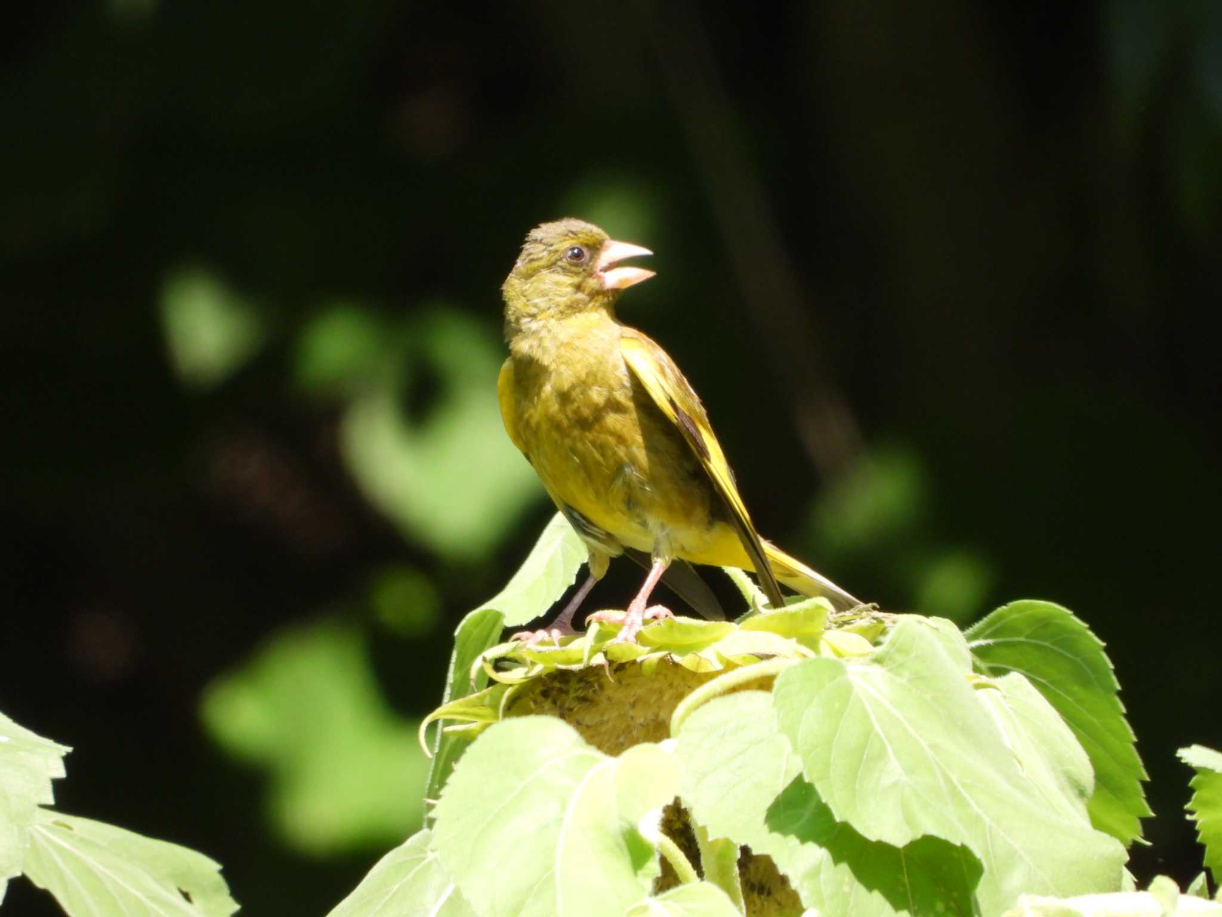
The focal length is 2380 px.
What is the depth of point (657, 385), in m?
0.603
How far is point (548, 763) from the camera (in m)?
0.369
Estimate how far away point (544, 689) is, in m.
0.410
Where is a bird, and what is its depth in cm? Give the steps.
Pixel: (622, 430)
Edges: (523, 243), (772, 606)
Apparent span = sqrt((772 - 523)**2 + (606 - 243)**2) = 440 px
Actual span ~ 11.2 cm
Distance from the camera = focal length * actual span / apparent span = 2380 * 11.2 / 440 = 60.6 cm
